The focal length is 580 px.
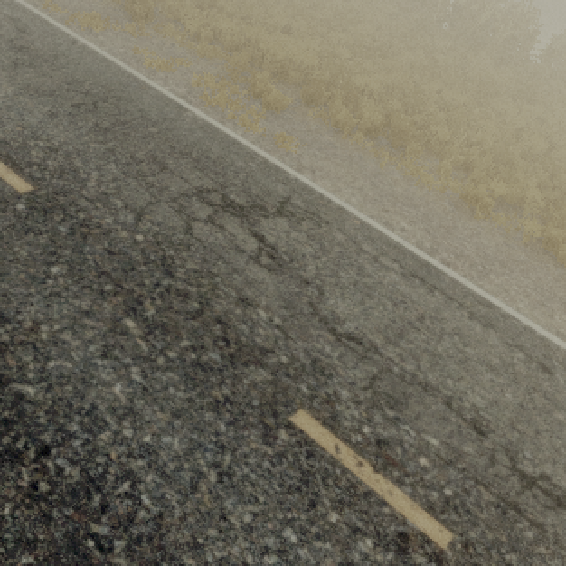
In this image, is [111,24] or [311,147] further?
[111,24]

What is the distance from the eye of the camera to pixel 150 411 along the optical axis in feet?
16.5

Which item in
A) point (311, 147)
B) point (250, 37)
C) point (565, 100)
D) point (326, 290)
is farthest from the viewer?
point (565, 100)

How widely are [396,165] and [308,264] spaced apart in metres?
4.23

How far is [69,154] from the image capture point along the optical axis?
299 inches

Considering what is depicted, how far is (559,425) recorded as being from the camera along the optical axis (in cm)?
608

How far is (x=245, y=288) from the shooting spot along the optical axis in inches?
254

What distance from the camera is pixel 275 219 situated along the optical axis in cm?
770

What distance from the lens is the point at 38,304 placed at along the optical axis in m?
5.60

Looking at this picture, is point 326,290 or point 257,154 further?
point 257,154

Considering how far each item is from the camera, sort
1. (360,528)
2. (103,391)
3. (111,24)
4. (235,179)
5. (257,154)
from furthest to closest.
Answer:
(111,24) > (257,154) > (235,179) > (103,391) > (360,528)

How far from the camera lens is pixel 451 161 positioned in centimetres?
1133

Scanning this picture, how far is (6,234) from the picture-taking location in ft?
20.4

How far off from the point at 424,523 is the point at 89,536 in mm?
2573

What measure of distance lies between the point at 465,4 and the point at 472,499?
18234mm

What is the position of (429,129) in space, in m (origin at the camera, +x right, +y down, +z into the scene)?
(3.13, -3.29, 11.97)

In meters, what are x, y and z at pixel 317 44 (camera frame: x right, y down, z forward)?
(0.83, -5.72, 13.42)

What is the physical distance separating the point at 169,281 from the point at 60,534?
273 cm

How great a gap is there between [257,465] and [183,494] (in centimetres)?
64

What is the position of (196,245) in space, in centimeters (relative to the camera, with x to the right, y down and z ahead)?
(-100, -47, 683)

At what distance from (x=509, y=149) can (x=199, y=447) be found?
9.96 meters

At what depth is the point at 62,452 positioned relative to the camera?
460 cm

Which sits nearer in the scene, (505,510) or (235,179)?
(505,510)
